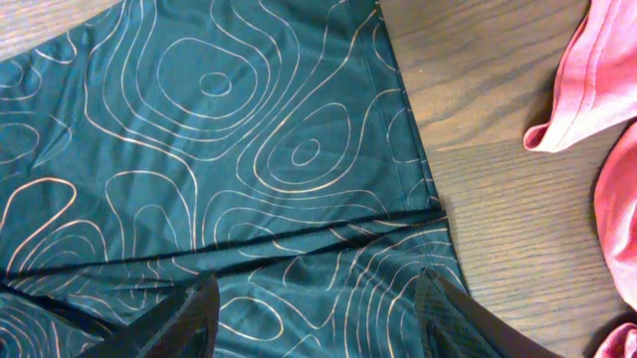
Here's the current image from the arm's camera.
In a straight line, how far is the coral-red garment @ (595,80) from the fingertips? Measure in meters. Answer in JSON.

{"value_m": 0.230}

